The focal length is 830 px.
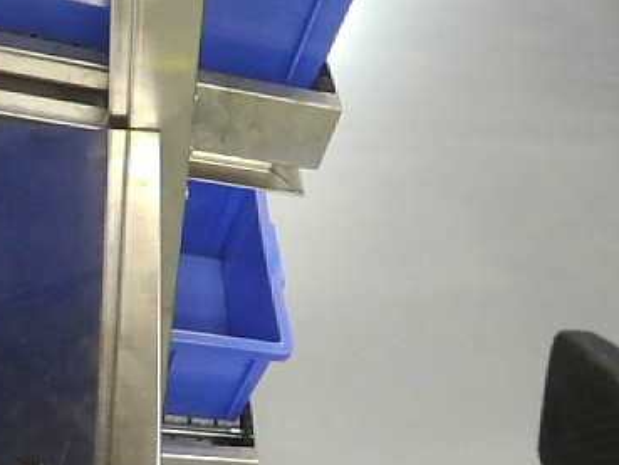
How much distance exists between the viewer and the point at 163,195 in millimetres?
661

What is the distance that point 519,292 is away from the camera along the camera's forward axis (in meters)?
1.823

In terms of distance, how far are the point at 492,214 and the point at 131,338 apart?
64.26 inches

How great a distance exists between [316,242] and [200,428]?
75.5 centimetres

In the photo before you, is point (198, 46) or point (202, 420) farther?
point (202, 420)

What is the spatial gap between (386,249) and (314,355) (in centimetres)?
36.3

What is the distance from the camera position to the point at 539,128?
2334 millimetres

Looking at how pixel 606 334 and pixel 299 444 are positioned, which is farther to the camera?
pixel 606 334

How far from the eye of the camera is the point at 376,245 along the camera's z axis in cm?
185.0

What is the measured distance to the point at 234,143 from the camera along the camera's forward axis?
0.708 metres

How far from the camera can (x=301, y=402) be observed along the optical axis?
1.501 m

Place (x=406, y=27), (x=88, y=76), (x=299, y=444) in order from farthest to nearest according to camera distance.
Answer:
(x=406, y=27), (x=299, y=444), (x=88, y=76)

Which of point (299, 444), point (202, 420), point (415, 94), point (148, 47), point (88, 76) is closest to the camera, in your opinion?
point (148, 47)

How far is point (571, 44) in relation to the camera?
9.013ft

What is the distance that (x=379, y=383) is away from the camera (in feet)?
5.142

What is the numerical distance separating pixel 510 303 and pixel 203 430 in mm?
889

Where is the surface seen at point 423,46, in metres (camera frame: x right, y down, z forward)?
(0.353, -0.580, 2.574)

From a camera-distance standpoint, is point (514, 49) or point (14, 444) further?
point (514, 49)

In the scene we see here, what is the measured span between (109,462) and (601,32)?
2772 mm

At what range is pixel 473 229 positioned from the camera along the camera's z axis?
6.414 ft

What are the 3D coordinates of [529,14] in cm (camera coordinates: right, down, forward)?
(74.8, -74.8, 286.5)

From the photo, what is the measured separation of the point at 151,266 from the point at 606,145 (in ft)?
6.685

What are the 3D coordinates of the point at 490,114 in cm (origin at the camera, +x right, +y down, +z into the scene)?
(50.4, -33.0, 234.3)
